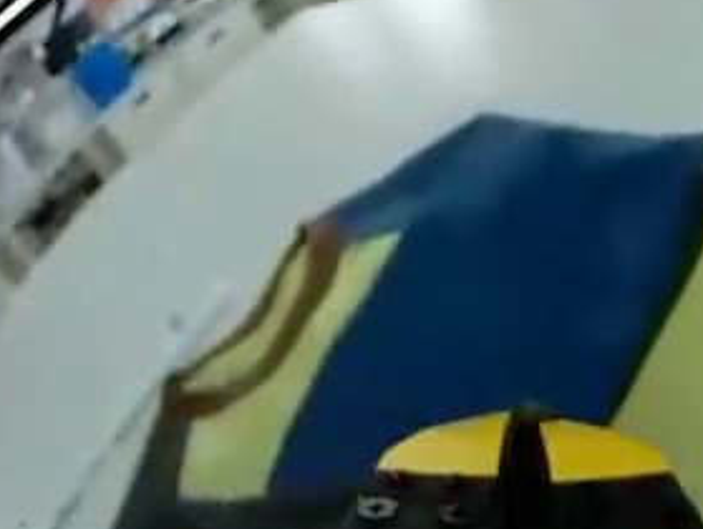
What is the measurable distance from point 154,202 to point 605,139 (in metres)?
0.471

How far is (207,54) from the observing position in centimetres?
207.8

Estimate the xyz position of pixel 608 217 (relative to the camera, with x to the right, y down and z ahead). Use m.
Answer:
(0.092, -0.016, 0.176)

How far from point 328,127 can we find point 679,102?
0.269m

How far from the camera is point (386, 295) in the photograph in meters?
0.226

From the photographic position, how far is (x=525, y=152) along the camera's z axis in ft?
0.773

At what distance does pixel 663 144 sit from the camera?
17.5 centimetres

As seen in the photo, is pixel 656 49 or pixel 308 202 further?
pixel 308 202

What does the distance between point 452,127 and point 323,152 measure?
0.111 metres

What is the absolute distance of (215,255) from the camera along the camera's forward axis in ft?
1.201

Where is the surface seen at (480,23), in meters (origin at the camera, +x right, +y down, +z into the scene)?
(0.099, -0.199, 0.403)

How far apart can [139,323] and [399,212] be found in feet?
0.721

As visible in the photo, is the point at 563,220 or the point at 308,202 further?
the point at 308,202

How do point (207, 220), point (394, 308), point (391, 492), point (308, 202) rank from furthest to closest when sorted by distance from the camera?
1. point (207, 220)
2. point (308, 202)
3. point (394, 308)
4. point (391, 492)

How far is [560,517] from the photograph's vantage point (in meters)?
0.068

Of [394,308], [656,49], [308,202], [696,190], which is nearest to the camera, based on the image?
[696,190]

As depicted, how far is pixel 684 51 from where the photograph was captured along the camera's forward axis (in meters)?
0.229

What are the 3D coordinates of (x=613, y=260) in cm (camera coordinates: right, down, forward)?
(8.7, 0.0, 16.4)

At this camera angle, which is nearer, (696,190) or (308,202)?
(696,190)

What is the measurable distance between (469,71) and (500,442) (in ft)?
0.993

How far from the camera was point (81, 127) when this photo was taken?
198.9cm

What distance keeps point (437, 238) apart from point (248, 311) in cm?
11.9

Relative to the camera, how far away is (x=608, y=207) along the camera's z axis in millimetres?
179
